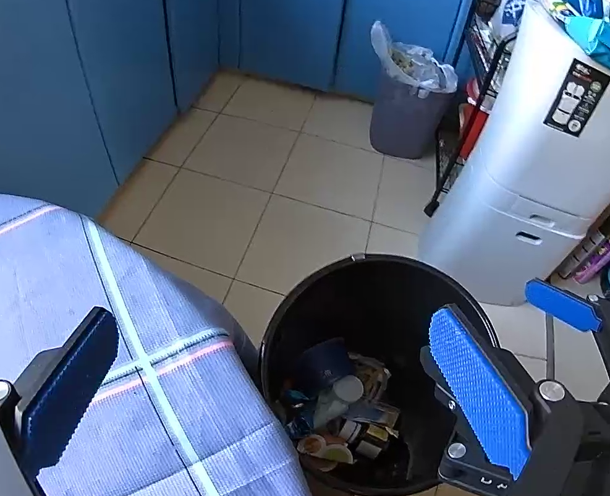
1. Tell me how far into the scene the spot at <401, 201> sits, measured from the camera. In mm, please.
1151mm.
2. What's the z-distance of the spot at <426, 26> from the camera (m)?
1.065m.
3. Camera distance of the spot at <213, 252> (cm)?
97.2cm.
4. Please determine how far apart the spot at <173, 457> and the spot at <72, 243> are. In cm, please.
17.0cm.
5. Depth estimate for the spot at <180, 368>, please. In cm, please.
21.5cm.
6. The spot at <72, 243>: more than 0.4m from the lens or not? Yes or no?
No.
